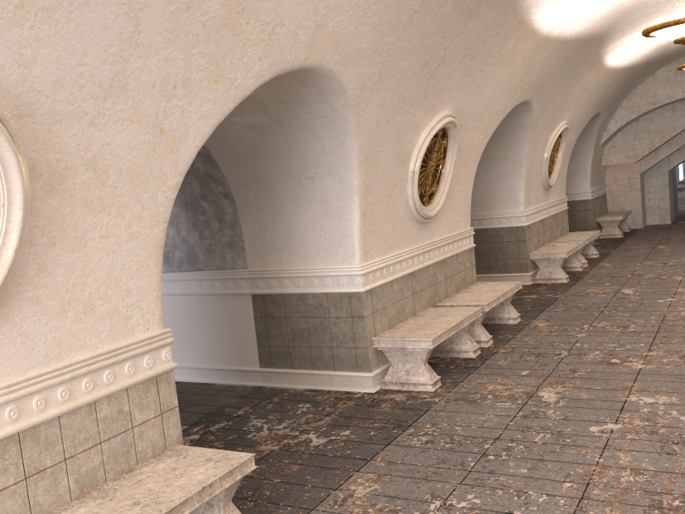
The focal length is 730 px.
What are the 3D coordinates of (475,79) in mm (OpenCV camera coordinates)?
(1455, -1954, 8167)

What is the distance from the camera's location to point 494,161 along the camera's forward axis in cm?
1212

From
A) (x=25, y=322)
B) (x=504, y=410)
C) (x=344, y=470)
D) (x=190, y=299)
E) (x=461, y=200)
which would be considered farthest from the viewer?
(x=461, y=200)

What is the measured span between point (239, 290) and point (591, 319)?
14.6ft

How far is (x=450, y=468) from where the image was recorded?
505cm

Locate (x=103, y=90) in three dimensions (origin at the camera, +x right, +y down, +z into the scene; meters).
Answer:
(-1.21, -0.84, 3.67)

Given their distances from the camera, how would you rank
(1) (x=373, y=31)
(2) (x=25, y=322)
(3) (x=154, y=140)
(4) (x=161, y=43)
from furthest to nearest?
(1) (x=373, y=31)
(3) (x=154, y=140)
(4) (x=161, y=43)
(2) (x=25, y=322)

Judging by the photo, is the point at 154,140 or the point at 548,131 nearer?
the point at 154,140

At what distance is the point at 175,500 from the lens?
3.71 m

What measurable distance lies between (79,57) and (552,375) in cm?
521

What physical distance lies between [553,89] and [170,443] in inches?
346

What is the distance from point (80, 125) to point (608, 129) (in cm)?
1597

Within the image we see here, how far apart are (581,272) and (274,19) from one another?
32.1 feet

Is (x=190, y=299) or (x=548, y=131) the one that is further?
(x=548, y=131)

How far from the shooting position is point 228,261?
7622 millimetres

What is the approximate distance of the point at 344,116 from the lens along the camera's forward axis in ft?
20.2

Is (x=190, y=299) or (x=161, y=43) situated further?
(x=190, y=299)

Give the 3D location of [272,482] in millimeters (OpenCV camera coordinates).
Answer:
(-486, 1570, 5101)

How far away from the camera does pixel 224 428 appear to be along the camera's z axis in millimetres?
6372

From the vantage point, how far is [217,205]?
7.50 meters

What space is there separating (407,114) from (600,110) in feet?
32.6

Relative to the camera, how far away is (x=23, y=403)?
3.60 meters

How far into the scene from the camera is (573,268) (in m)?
13.2
